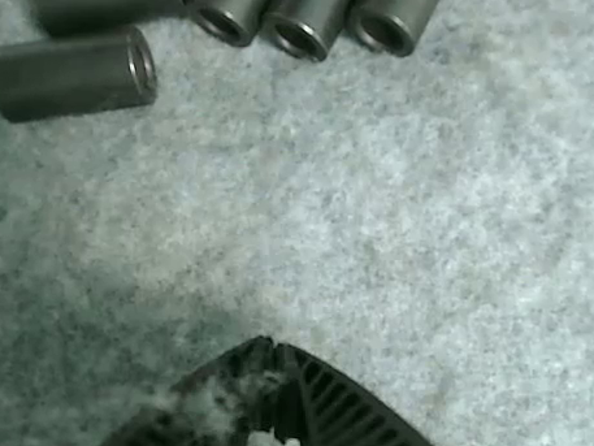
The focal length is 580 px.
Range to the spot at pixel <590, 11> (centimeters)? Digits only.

13.9

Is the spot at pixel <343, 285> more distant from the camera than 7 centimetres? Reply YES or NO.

YES

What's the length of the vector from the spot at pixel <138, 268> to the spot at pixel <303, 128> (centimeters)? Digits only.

4.9

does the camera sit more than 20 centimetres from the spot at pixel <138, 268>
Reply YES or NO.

NO

